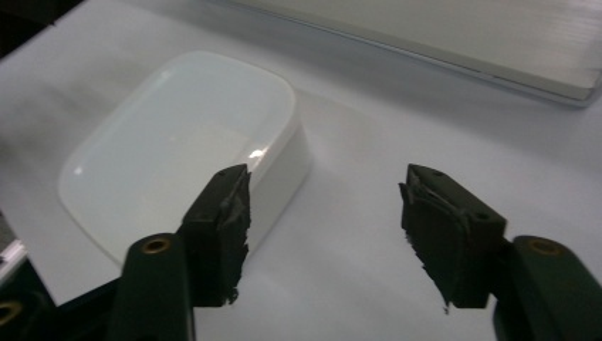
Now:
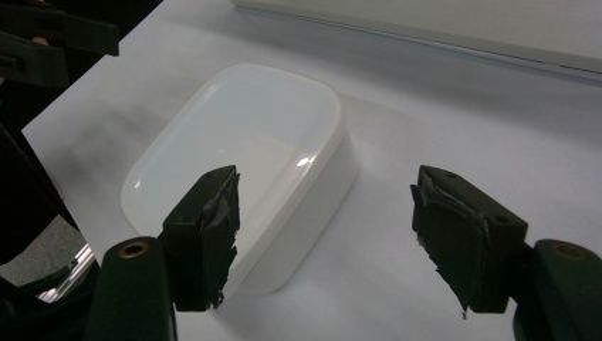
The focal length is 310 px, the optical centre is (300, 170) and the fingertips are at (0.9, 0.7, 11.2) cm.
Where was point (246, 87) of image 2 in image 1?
[201, 75]
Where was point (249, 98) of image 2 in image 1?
[203, 87]
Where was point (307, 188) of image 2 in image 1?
[259, 179]
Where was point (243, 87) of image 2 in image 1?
[198, 75]
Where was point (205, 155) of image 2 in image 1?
[155, 143]
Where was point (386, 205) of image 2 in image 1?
[339, 199]
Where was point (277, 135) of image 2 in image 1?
[230, 126]
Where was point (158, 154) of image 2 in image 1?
[102, 138]
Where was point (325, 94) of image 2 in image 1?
[281, 86]
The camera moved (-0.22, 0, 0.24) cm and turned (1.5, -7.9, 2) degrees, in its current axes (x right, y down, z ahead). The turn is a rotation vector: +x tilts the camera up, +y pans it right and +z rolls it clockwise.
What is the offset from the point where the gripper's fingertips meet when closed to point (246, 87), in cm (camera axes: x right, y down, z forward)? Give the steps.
Match in image 1: (201, 75)
Lens distortion: small
With the camera's turn undone = (201, 75) rotated by (-1.5, 7.9, -2) degrees = (244, 89)
Shift in x = 244 - 246 = -2 px, too small to triangulate
Depth by eye ≈ 19.3 cm
Right of the camera = (x - centre x) × depth / focal length = (246 - 300) × 19.3 / 310 = -3.4 cm
Down from the camera = (y - centre y) × depth / focal length = (87 - 170) × 19.3 / 310 = -5.2 cm
Offset = (right, down, depth) - fingertips = (-3.4, -5.2, 19.3) - (0.9, 0.7, 11.2) = (-4.3, -5.9, 8.1) cm
Between the fingers? no
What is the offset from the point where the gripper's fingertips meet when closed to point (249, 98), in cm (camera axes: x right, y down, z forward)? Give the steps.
Match in image 1: (203, 87)
Lens distortion: small
With the camera's turn undone = (203, 87) rotated by (-1.5, 7.9, -2) degrees = (246, 101)
Shift in x = 246 - 249 = -3 px, too small to triangulate
Depth by eye ≈ 18.7 cm
Right of the camera = (x - centre x) × depth / focal length = (249 - 300) × 18.7 / 310 = -3.1 cm
Down from the camera = (y - centre y) × depth / focal length = (98 - 170) × 18.7 / 310 = -4.3 cm
Offset = (right, down, depth) - fingertips = (-3.1, -4.3, 18.7) - (0.9, 0.7, 11.2) = (-4.0, -5.0, 7.5) cm
Between the fingers? no
